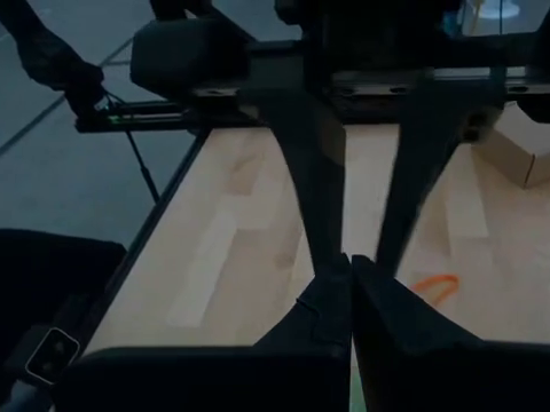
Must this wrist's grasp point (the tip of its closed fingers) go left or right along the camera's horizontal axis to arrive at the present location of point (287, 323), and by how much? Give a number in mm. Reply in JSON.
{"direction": "left", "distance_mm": 18}

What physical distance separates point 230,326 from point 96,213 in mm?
1547

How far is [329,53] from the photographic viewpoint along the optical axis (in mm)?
138

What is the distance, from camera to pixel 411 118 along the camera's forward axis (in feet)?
0.39

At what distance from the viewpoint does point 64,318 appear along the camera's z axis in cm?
40.0

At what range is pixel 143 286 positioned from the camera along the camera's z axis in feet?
1.48

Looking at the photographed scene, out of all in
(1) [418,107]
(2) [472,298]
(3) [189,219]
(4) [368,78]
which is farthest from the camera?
(3) [189,219]

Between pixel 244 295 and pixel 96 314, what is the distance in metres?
0.17

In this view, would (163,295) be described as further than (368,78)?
Yes

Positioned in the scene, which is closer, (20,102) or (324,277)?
(324,277)

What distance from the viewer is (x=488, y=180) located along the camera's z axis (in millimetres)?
452

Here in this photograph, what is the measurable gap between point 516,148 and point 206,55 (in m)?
0.42

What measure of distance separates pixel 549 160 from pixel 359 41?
396mm

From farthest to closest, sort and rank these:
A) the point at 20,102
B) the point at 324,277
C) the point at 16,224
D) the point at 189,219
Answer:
the point at 20,102, the point at 16,224, the point at 189,219, the point at 324,277

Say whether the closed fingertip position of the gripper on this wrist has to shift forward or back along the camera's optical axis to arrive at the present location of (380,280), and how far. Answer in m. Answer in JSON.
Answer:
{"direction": "back", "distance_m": 0.026}

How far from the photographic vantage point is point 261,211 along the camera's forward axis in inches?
19.67

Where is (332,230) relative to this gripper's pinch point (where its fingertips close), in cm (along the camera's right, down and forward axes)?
(0.2, -1.0, 3.5)

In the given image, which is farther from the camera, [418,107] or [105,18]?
[105,18]

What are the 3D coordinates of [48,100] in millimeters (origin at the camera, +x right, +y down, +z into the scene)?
(-1604, -756, 2778)

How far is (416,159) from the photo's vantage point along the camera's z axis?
4.75 inches

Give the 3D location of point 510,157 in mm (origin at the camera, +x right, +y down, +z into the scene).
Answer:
(290, -60, 430)

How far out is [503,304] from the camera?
33.7cm

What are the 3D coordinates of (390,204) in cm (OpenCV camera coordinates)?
(4.1, -0.1, 12.7)

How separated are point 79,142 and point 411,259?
2.30 metres

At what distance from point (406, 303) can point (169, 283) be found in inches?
16.18

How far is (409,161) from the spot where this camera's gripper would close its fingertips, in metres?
0.04

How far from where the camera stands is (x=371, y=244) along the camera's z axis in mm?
422
